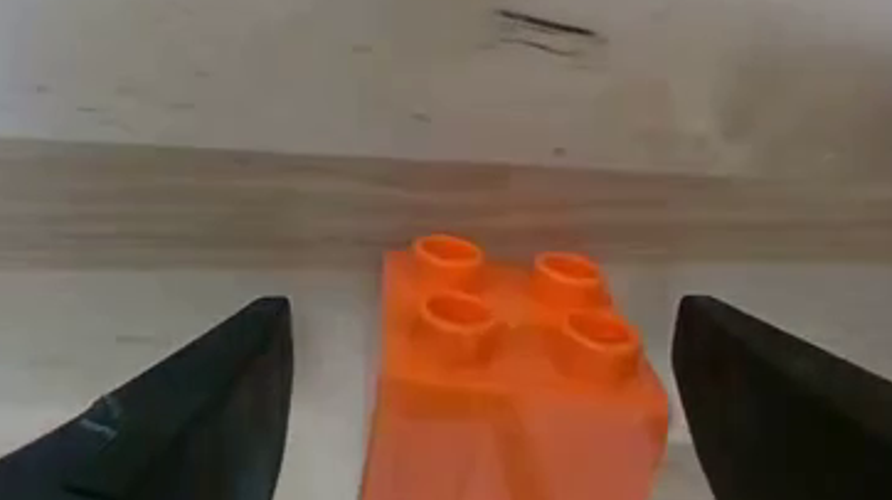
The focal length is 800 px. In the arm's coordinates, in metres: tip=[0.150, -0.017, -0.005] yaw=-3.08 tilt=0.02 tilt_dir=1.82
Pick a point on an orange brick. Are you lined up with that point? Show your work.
Orange brick: at (516, 390)
Where the gripper would land: (506, 340)
Gap right in the image ≈ -0.001 m
Gap up in the image ≈ 0.009 m (measured in the arm's xy plane; from this camera angle, the point appears below the landing spot)
Image right, in the arm's axes = (cos(yaw), sin(yaw)) = (cos(-3.08), sin(-3.08)) = (-0.998, -0.062)
Image up, in the arm's axes = (-sin(yaw), cos(yaw)) = (0.062, -0.998)
Move = gap right · image right + gap up · image up = -0.001 · (-0.998, -0.062) + 0.009 · (0.062, -0.998) = (0.002, -0.009) m
Goal = tip + move = (0.150, -0.017) + (0.002, -0.009) = (0.152, -0.026) m
Distance to move = √(0.002² + (-0.009)²) = 0.009 m
Lined up (within 0.02 m)? 0.009 < 0.02, so yes
